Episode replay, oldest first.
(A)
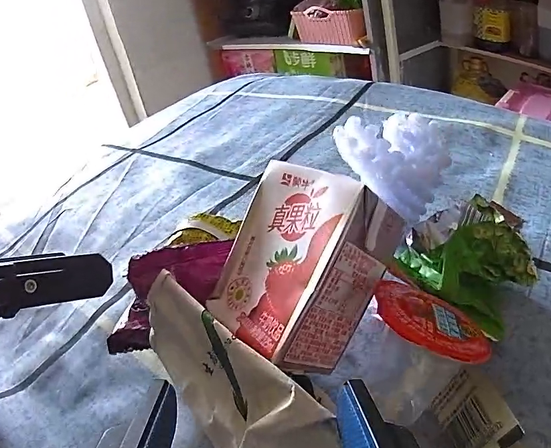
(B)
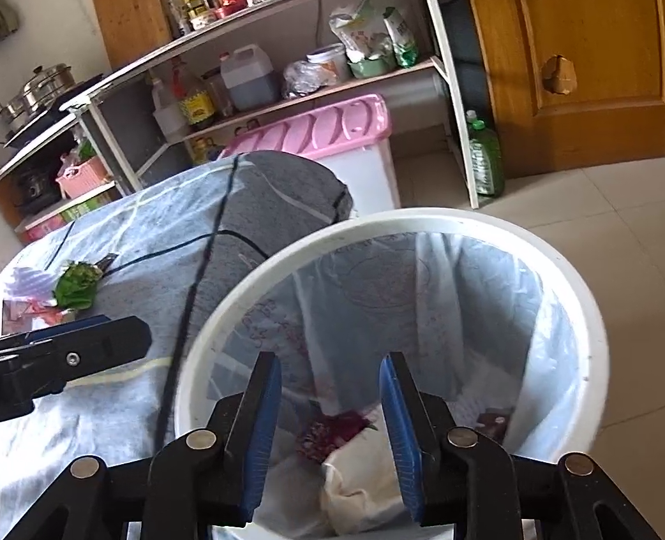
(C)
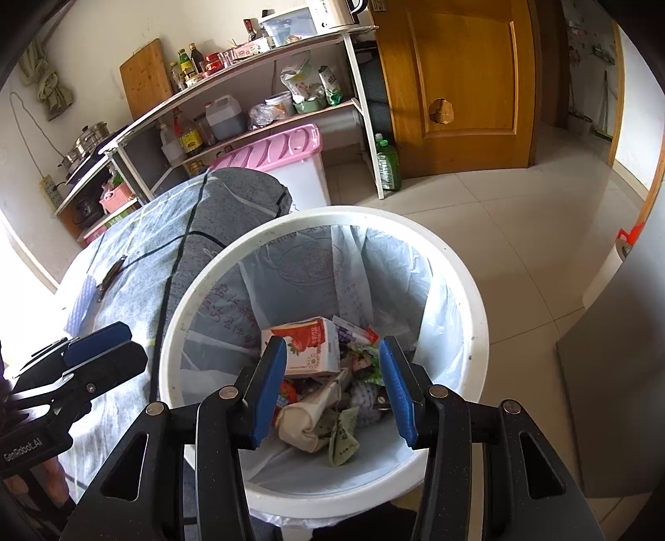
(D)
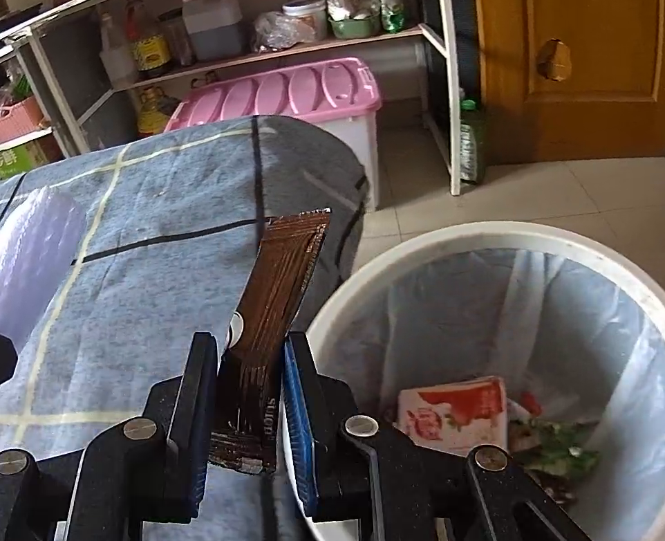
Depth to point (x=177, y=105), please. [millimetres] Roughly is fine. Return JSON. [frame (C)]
{"value_mm": 730}
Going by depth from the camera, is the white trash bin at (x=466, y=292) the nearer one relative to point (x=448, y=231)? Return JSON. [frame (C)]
{"value": true}
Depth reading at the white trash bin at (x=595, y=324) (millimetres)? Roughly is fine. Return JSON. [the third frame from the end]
{"value_mm": 160}
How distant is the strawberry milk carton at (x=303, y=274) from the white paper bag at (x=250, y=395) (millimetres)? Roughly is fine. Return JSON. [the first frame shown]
{"value_mm": 42}
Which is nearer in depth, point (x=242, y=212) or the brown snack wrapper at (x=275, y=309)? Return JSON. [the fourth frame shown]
{"value": "brown snack wrapper at (x=275, y=309)"}
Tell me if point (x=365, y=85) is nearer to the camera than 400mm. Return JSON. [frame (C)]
{"value": false}
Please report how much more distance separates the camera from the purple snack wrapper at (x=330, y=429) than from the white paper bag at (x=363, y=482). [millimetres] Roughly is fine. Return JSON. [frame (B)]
{"value_mm": 81}
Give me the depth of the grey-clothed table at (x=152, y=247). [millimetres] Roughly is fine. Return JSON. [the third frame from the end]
{"value_mm": 380}
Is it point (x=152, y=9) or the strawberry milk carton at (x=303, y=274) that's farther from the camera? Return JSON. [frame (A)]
{"value": "point (x=152, y=9)"}
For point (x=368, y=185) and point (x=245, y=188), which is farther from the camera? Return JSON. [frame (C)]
{"value": "point (x=368, y=185)"}
